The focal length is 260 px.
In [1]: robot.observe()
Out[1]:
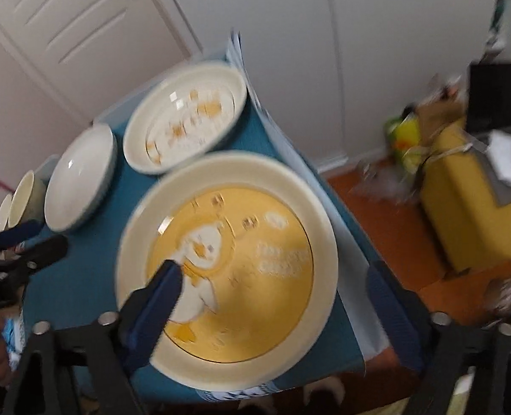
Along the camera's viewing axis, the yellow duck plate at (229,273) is 0.216 m out.
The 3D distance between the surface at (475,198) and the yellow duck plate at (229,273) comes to 0.568 m.
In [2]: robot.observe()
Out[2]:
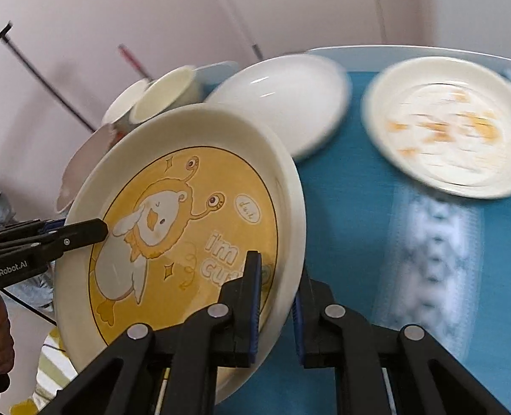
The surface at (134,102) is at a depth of 0.438 m.
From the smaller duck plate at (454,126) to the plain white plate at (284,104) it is 0.190 m.
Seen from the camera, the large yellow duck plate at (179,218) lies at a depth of 0.161 m.
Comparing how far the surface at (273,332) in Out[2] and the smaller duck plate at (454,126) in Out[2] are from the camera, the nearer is the surface at (273,332) in Out[2].
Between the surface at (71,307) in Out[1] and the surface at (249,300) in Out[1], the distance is 0.257 m.
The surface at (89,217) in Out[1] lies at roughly 0.319 m from the camera.
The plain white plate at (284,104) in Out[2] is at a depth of 0.286 m.
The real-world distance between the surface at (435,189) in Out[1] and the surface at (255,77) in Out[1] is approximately 0.563 m.
